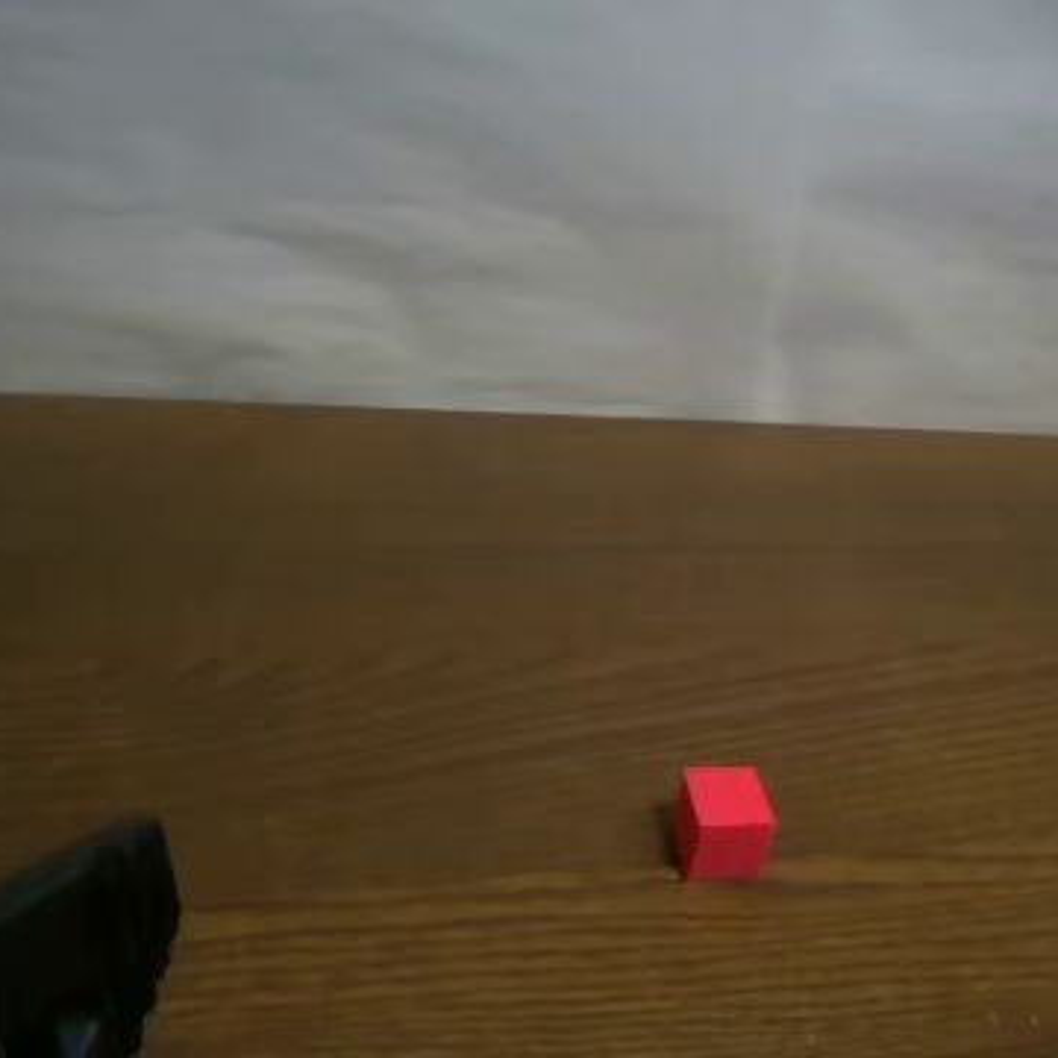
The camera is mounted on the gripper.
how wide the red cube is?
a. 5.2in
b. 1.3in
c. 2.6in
b. 1.3in
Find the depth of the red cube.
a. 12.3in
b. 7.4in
a. 12.3in
